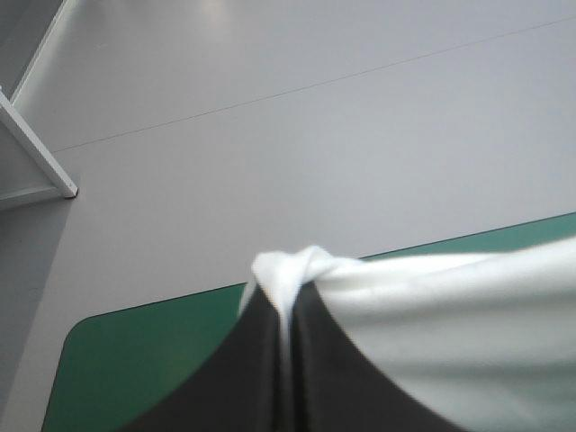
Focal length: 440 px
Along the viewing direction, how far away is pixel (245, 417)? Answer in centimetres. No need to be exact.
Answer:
6 cm.
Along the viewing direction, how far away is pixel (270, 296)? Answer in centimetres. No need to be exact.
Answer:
10 cm.
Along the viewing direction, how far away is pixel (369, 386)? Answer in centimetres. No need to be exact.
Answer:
7 cm.
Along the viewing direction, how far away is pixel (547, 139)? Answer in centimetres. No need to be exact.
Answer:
65 cm.
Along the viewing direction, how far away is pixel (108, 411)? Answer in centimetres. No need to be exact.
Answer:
51 cm.
